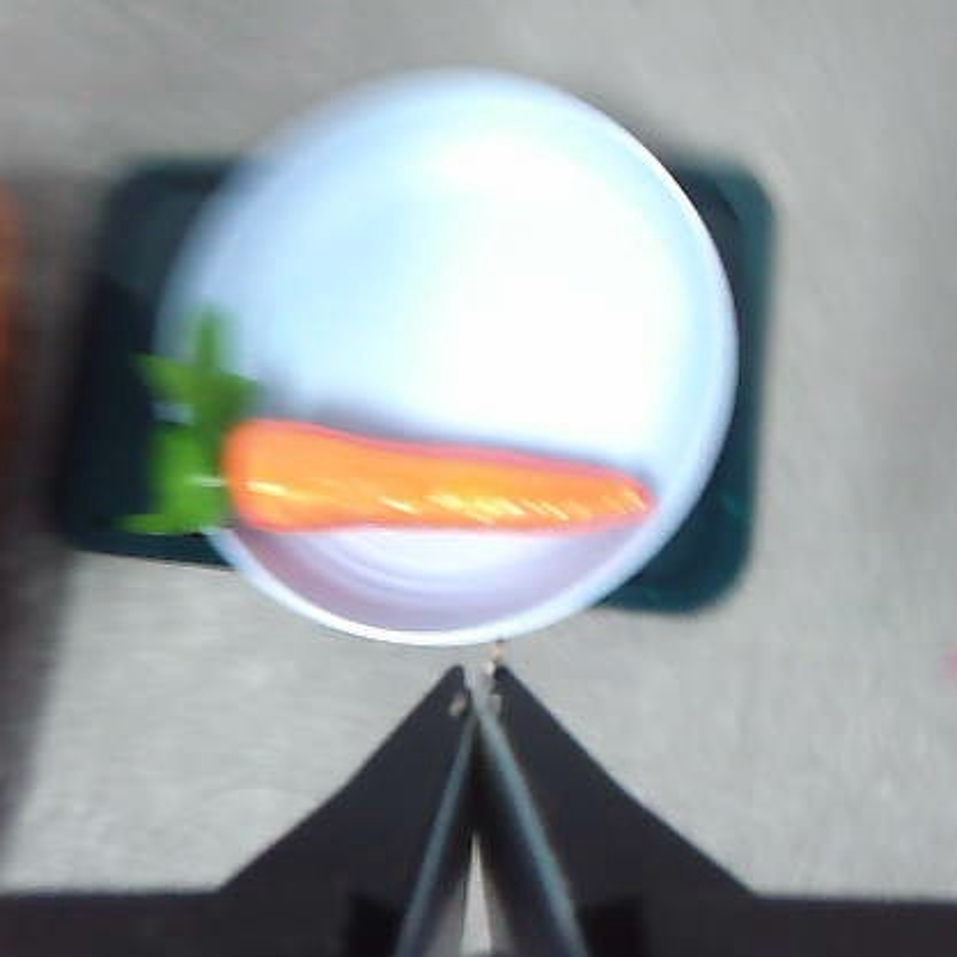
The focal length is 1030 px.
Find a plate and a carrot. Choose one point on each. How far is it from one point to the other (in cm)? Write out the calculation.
Plate: pixel (455, 255), depth ≈ 38.0 cm
Carrot: pixel (271, 473), depth ≈ 33.7 cm
Gap across the image ≈ 10.0 cm
Depth gap = 38.0 - 33.7 = 4.3 cm
Distance = √(gap across the image² + depth gap²) = √(10.0² + 4.3²) = 10.9 cm
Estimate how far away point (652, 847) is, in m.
0.086
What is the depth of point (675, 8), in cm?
39.2
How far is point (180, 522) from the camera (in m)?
0.352
